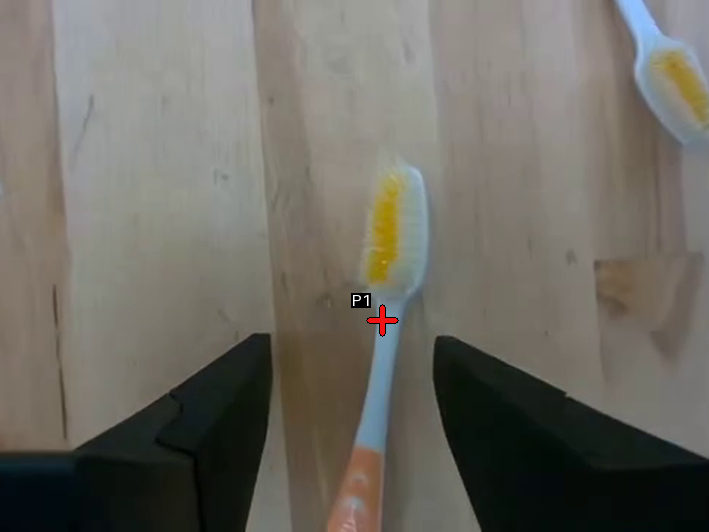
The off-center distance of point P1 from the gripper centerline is 0.8 centimeters to the right.
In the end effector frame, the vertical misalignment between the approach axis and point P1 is 0.4 centimeters up.
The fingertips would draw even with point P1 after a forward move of 1.0 centimeters.
